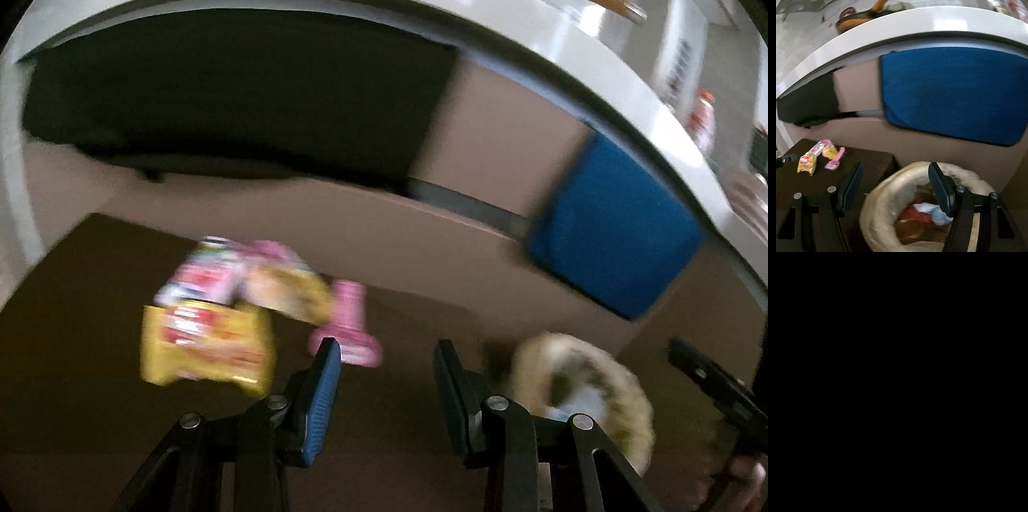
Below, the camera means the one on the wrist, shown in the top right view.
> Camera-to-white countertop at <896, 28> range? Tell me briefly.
Maybe 17.5 cm.
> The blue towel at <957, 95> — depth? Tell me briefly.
That's 22.5 cm.
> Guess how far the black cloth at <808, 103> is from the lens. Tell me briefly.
36.0 cm.
